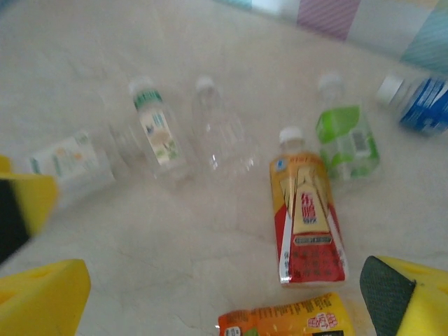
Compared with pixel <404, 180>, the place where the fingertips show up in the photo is lower.
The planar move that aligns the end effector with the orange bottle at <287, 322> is 6.0 cm to the right and 16.9 cm down.
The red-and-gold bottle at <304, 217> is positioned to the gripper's right.
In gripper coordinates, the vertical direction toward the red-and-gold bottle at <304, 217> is down.
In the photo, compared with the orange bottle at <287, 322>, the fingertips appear higher.
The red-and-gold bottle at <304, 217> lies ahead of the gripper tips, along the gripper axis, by 16.1 cm.
